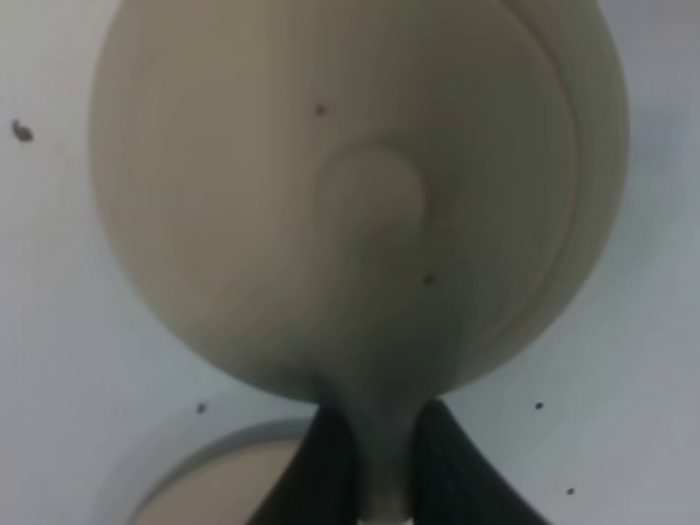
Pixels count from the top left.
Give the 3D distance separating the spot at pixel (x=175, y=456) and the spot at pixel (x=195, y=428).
The distance is about 1.2 centimetres.
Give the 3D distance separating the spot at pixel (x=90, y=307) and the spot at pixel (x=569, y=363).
The distance is about 19.2 centimetres.
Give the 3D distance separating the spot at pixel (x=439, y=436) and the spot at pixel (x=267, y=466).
The distance is about 15.2 centimetres.
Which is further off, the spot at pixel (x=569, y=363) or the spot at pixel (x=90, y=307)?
The spot at pixel (x=569, y=363), by depth.
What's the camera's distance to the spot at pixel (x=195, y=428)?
Looks like 23.7 centimetres.
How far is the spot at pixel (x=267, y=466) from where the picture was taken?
Roughly 23.8 centimetres from the viewpoint.
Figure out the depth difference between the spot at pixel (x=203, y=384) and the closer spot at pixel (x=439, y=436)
13.2 centimetres more distance.
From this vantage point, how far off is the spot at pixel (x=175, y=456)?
23.7 centimetres, roughly.
